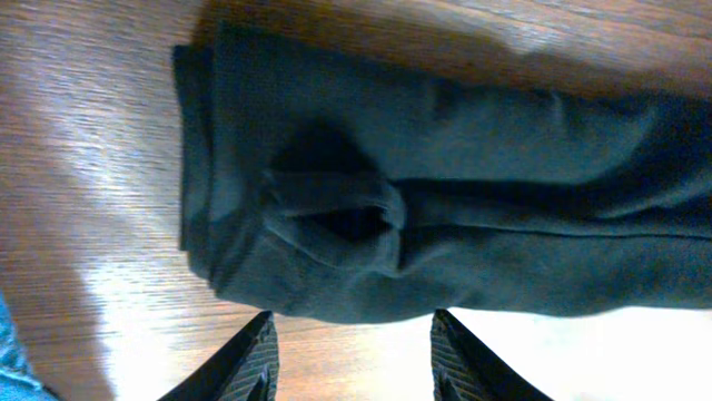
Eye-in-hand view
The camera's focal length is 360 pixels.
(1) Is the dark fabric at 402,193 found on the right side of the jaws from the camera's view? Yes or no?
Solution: yes
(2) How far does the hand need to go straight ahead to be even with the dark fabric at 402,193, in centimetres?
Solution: Still 4.0 centimeters.
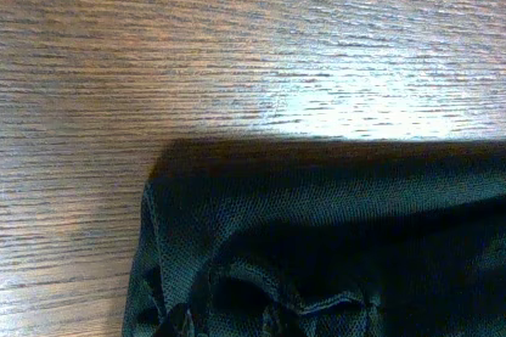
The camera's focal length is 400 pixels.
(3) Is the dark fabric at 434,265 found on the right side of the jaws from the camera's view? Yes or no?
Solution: yes
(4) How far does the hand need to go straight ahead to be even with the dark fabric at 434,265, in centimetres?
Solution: Still 3.7 centimeters.
